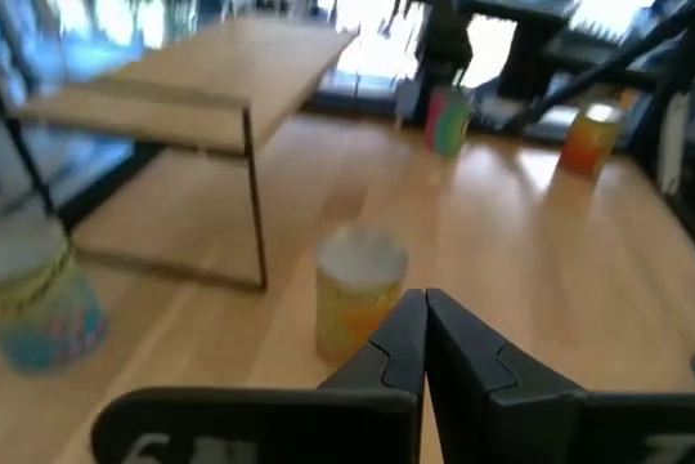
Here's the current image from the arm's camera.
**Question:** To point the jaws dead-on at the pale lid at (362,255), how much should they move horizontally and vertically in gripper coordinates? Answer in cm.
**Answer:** left by 3 cm, down by 6 cm

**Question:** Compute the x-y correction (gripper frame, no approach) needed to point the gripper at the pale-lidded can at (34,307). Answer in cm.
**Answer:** left by 24 cm, down by 8 cm

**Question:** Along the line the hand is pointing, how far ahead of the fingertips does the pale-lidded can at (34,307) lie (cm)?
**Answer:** 15 cm

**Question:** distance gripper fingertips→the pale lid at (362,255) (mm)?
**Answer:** 197 mm

